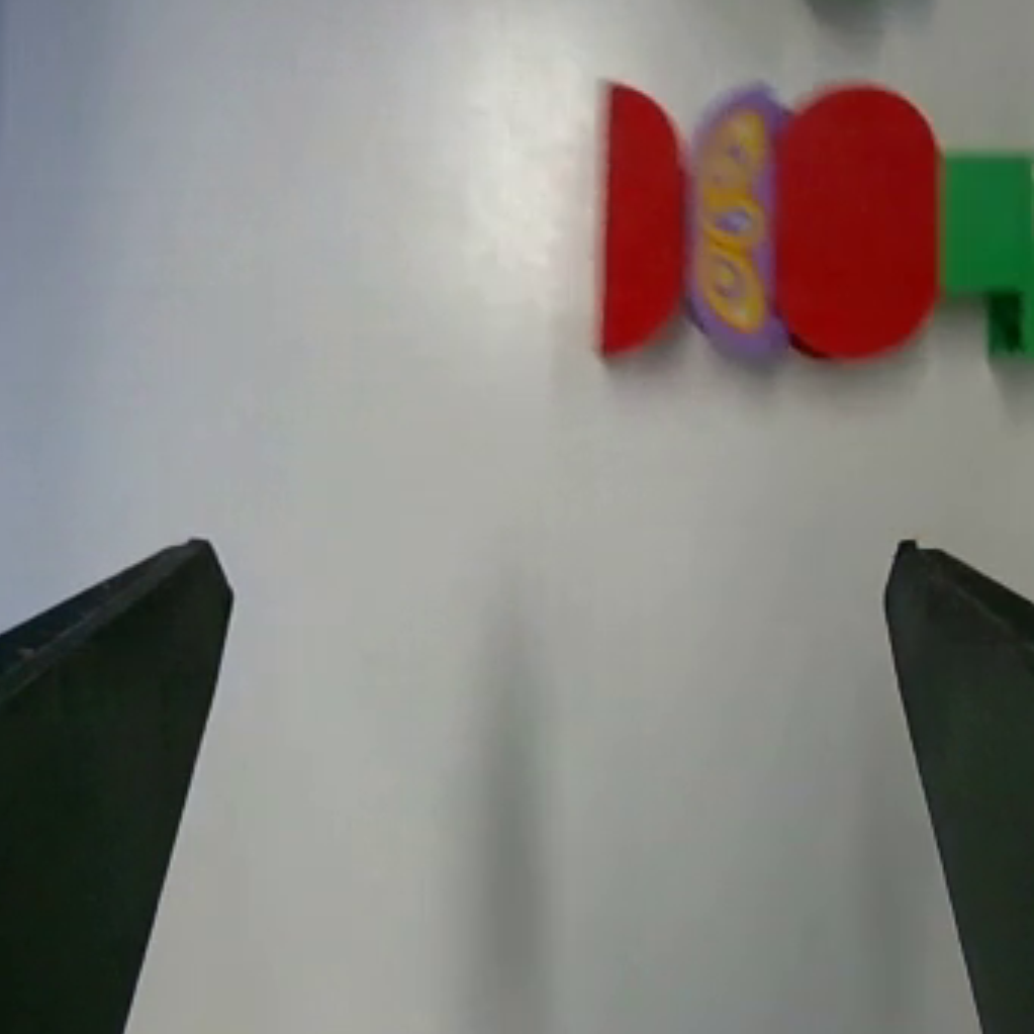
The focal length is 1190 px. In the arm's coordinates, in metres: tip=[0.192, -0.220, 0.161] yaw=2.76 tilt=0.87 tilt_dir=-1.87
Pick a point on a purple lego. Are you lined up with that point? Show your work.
Purple lego: pixel (732, 171)
Spot straight below the gripper: (641, 500)
Offset right in the image ≈ 0.024 m
Offset up in the image ≈ 0.077 m
Image right, in the arm's axes = (cos(yaw), sin(yaw)) = (cos(2.76), sin(2.76)) = (-0.928, 0.372)
Image up, in the arm's axes = (-sin(yaw), cos(yaw)) = (-0.372, -0.928)
Move = offset right * image right + offset up * image up = 0.024 * (-0.928, 0.372) + 0.077 * (-0.372, -0.928) = (-0.051, -0.063) m
New position = tip + move = (0.192, -0.220) + (-0.051, -0.063) = (0.141, -0.283) m
Length of the move = sqrt((-0.051)^2 + (-0.063)^2) = 0.081 m
Lined up (within 0.02 m)? 0.081 >= 0.02, so no
